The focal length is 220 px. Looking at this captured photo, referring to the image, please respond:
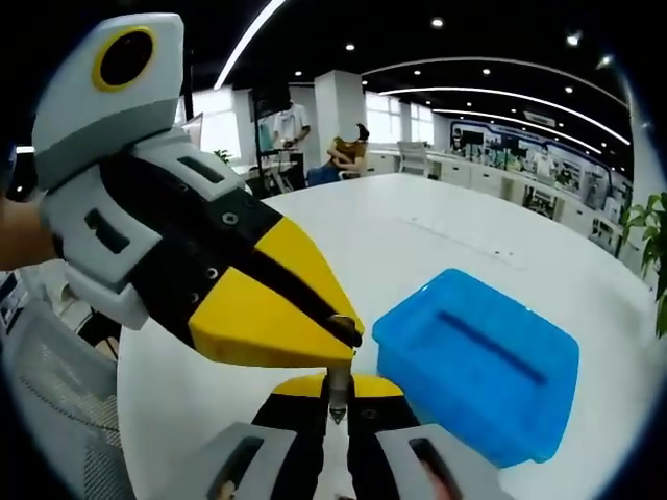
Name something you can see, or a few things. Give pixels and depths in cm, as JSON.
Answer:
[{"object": "tweezers", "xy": [336, 409], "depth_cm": 9.2}]

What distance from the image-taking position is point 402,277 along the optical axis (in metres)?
0.302

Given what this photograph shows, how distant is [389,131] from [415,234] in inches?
210.87

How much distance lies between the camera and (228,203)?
6.9 cm

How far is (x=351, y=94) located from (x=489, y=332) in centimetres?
462.1

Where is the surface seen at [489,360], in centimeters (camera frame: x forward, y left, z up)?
(16.4, -15.1, -9.7)

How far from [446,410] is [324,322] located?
0.128 m

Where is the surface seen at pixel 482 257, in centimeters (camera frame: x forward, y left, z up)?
(33.2, -26.0, 1.0)

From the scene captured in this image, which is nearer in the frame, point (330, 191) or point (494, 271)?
point (494, 271)

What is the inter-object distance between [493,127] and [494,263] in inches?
243.22

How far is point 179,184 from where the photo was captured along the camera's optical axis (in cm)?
6.2

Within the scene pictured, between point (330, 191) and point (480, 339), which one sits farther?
point (330, 191)

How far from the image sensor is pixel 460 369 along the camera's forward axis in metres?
0.165

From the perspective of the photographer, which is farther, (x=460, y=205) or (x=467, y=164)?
(x=467, y=164)

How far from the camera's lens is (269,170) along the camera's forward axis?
1.965 meters

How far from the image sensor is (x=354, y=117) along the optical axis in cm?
361.6

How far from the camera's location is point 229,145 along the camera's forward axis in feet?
10.843

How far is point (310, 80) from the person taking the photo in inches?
136.80
